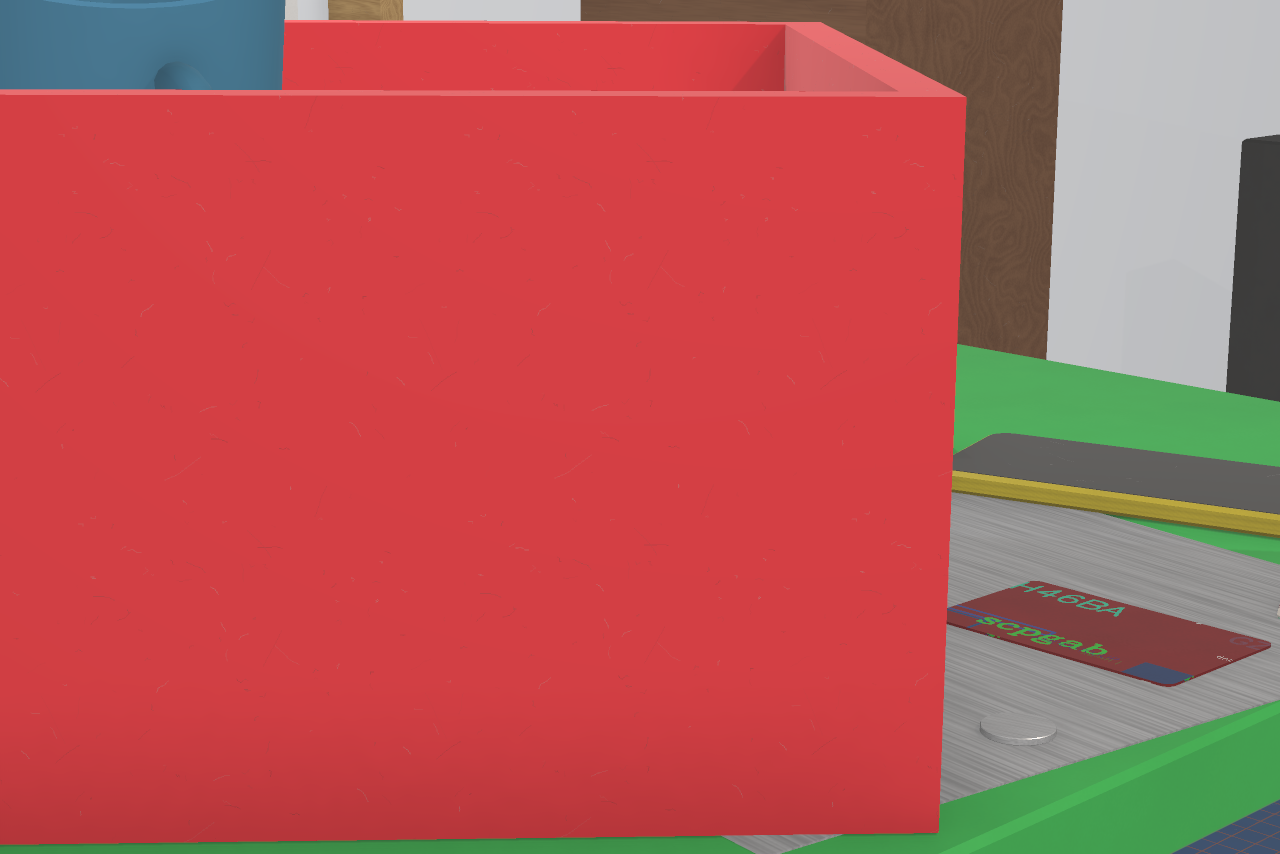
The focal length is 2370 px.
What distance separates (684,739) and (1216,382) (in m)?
4.03

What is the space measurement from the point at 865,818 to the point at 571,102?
0.18 metres

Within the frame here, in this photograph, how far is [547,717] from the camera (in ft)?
1.77

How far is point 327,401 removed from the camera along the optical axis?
1.706 feet

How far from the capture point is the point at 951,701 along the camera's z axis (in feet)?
2.09

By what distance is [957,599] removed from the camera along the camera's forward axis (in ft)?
2.39

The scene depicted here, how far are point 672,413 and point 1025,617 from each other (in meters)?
0.22

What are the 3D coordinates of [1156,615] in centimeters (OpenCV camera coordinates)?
(15.5, 5.6, 71.0)

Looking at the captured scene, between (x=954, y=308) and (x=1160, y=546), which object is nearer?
(x=954, y=308)

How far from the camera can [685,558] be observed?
0.53 metres

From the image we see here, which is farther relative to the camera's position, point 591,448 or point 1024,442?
point 1024,442

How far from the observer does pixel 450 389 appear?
521 mm

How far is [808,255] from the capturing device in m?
0.52

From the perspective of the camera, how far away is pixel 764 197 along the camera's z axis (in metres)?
0.51

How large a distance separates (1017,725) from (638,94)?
0.21 meters

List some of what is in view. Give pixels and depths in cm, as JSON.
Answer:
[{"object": "card", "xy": [1103, 633], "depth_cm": 69.3}]

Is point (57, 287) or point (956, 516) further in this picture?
point (956, 516)

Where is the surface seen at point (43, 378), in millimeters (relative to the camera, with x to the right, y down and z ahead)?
(-130, -11, 516)
